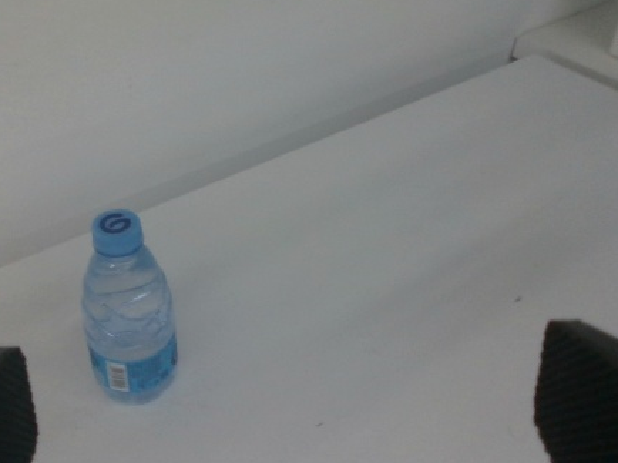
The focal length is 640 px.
Figure out whether the bottle near (130, 316) lies left or right of the hand. Answer: left
remaining end effector advance to the bottle near (130, 316)? No need to be exact. Answer: 29 cm
